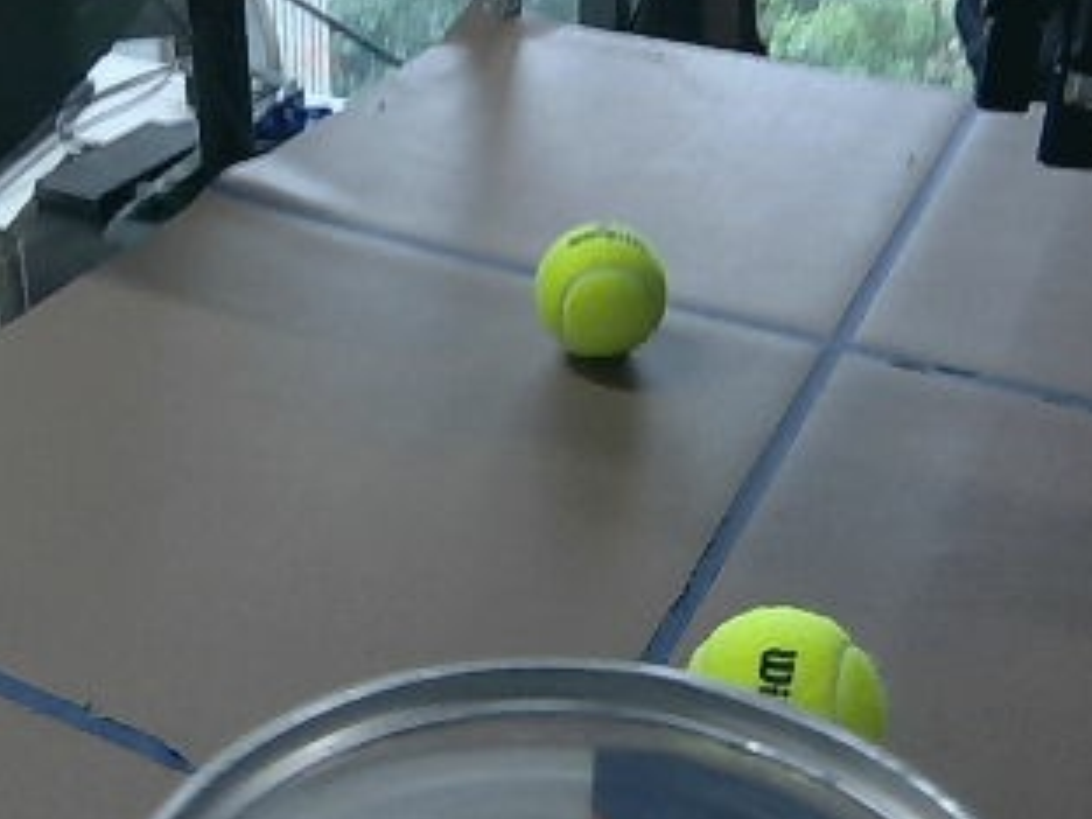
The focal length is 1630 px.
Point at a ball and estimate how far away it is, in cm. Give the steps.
Pixel: (603, 288)
Endpoints: (553, 244), (645, 335)
Size in pixels = sqrt((645 - 553)**2 + (335 - 244)**2) = 129 px
Physical size ~ 6.5 cm
Distance from the camera = focal length * physical size / size in pixels = 1630 * 6.5 / 129 = 82.1 cm
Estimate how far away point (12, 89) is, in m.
0.987
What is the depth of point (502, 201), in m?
1.018
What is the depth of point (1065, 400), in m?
0.807
